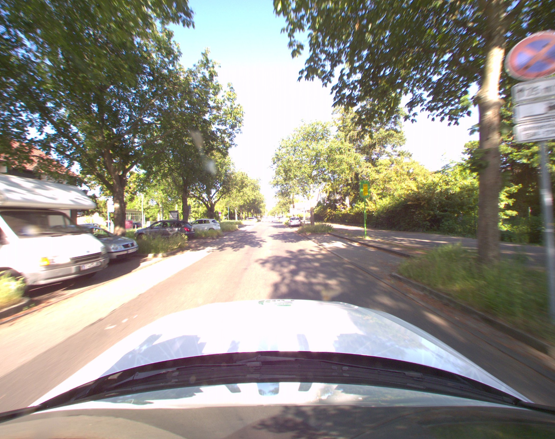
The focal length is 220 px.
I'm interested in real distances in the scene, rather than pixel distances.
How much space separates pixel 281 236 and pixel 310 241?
376cm

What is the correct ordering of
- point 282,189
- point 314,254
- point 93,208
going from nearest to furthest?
1. point 93,208
2. point 314,254
3. point 282,189

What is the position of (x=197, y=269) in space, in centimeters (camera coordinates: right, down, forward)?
(-240, 150, 675)

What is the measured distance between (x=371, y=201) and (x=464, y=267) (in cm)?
2262

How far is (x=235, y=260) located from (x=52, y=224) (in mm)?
4950

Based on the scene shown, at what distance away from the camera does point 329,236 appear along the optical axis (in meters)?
16.3

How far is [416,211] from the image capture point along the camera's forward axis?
48.5 feet

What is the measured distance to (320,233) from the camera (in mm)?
18700

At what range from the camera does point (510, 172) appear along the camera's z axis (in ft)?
58.1

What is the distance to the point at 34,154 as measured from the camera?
10534 mm

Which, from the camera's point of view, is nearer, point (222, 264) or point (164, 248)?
point (222, 264)

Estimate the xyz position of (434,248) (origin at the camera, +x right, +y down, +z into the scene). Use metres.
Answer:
(3.92, 0.71, 5.70)

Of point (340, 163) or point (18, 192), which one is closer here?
point (18, 192)

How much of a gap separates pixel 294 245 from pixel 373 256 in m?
4.69

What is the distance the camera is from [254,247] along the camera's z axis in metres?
11.0

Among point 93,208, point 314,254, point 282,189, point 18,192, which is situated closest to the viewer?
point 18,192

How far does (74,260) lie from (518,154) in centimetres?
2165

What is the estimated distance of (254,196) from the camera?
55590 millimetres

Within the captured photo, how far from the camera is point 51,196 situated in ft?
17.4

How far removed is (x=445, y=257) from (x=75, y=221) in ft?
31.1

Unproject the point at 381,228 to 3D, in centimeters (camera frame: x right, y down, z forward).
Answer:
(877, 70, 1901)

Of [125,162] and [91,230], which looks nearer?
[91,230]

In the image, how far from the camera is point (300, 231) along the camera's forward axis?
68.0 feet
